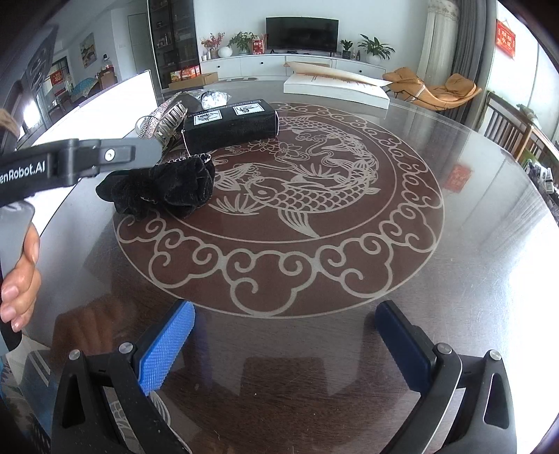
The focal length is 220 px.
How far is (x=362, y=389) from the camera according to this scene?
0.288 feet

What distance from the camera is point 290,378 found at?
0.094m

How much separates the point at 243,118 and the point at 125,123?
0.271 meters

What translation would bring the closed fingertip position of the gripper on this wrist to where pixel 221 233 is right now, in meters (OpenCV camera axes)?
(-0.045, -0.041, 0.019)

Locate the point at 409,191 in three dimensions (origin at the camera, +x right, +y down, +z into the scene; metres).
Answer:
(0.122, -0.047, 0.177)

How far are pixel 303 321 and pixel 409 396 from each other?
8.1 cm

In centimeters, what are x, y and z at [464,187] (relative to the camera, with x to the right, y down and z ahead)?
(22.8, -6.6, 19.1)

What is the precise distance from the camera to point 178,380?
0.293ft

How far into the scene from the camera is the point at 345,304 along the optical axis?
118 mm

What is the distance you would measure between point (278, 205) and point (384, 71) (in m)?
2.807

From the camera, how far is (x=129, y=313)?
0.110 metres

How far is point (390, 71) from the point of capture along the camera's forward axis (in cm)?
172.3

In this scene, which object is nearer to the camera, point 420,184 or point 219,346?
point 219,346

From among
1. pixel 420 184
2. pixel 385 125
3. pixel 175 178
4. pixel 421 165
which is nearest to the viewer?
pixel 175 178

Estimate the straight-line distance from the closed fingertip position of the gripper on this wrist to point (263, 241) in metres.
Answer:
0.040

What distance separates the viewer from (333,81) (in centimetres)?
34.4

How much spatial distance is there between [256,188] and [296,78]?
351mm

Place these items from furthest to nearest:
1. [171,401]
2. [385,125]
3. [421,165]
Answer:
[385,125]
[421,165]
[171,401]

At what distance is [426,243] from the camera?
142 mm

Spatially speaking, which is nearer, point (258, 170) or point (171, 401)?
point (171, 401)

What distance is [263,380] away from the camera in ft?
0.305

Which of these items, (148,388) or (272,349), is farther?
(272,349)

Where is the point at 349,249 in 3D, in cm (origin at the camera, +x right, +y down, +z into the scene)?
(4.4, 0.7, 13.9)

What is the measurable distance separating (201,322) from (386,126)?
1.106ft

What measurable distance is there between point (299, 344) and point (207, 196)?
0.391ft

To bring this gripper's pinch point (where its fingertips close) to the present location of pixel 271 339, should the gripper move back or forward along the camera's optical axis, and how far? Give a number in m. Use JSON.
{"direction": "back", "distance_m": 0.023}

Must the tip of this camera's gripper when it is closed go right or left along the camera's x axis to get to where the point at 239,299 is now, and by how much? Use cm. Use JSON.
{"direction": "left", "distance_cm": 2.6}
